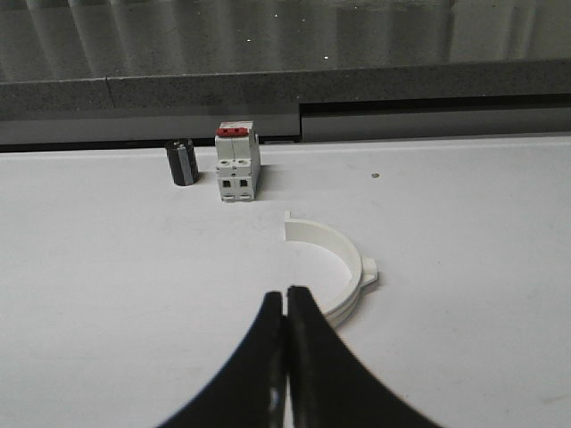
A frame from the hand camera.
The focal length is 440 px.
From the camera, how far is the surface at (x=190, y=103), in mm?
535 millimeters.
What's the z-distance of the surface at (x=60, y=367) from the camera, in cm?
29.6 centimeters.
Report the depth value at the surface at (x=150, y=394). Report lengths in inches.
10.8 inches.
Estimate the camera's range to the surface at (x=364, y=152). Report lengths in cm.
53.2 centimeters.
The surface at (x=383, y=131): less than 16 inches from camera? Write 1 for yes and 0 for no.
0
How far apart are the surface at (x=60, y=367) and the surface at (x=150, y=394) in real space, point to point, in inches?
2.8 inches.
